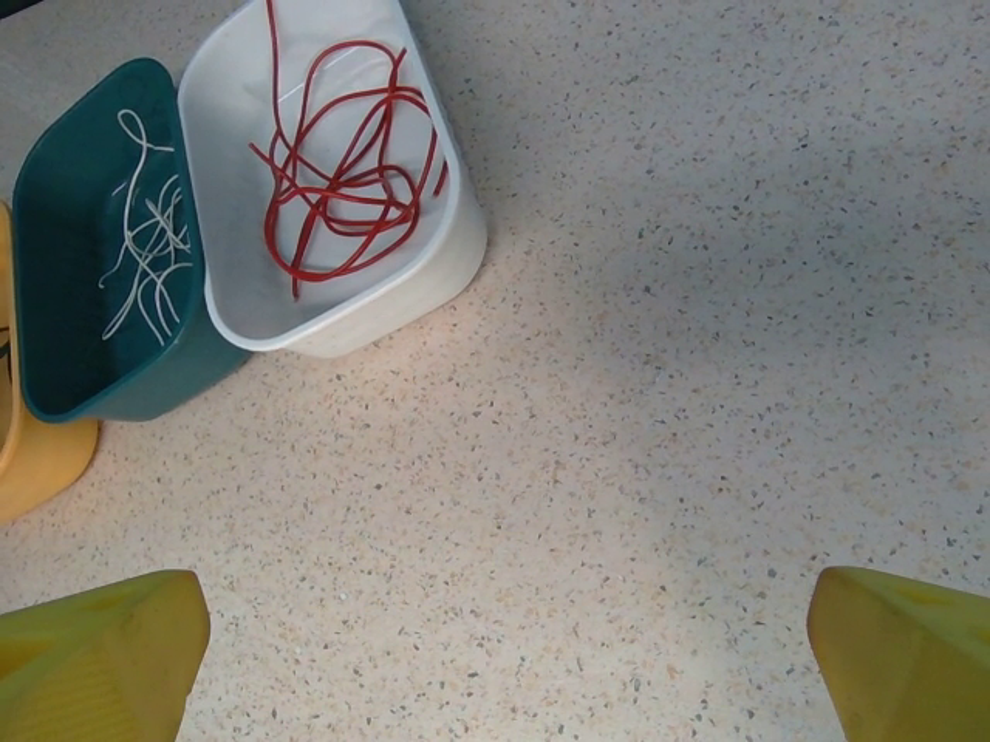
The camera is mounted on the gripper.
What is the separation between the fingertips and the white tray at [387, 302]?
A) 0.127 m
B) 0.425 m
C) 0.070 m
D) 0.233 m

D

